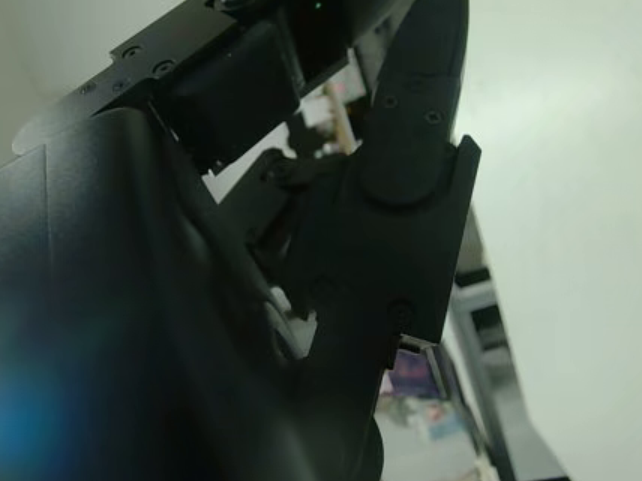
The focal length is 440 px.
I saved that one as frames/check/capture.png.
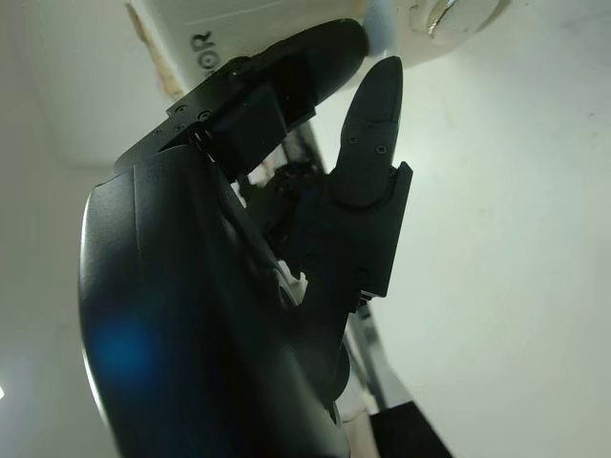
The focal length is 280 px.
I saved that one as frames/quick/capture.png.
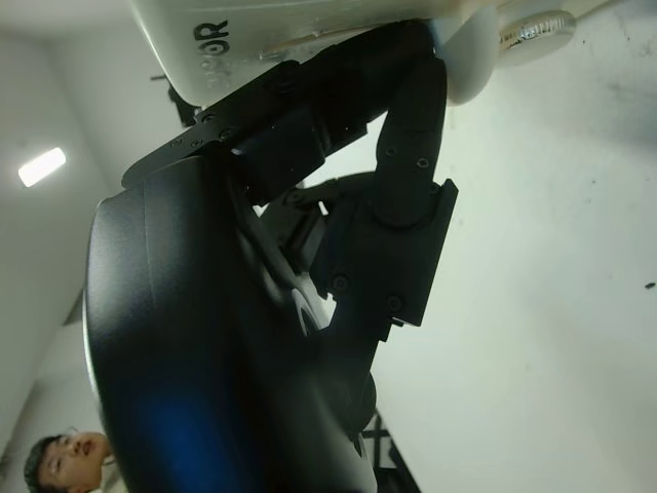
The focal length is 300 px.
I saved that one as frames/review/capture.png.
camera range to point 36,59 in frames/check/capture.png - 1.515m
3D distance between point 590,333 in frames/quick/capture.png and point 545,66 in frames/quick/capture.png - 0.140m
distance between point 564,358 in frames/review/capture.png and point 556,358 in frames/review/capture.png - 0.004m
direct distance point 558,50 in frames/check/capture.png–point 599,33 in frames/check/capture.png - 0.043m
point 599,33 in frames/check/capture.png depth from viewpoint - 0.264m
